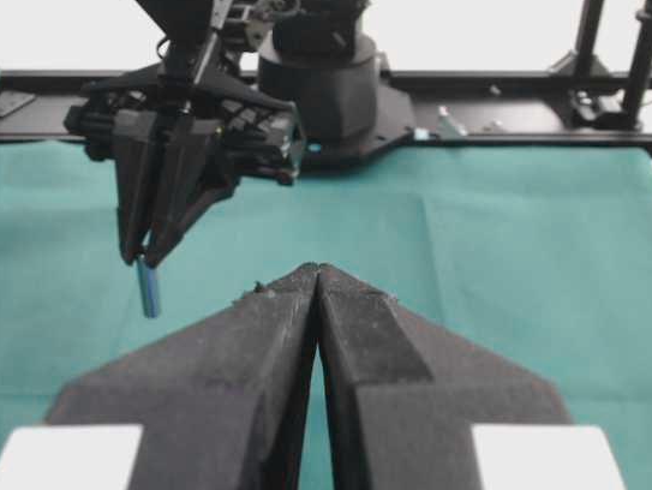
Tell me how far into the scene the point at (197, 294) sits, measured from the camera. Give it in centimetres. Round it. 54 centimetres
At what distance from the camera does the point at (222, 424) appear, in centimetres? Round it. 6 centimetres
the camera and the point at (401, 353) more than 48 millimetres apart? yes
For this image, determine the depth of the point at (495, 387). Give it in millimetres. 61 millimetres
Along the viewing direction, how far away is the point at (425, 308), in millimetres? 525 millimetres
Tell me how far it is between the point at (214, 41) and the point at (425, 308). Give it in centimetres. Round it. 24 centimetres
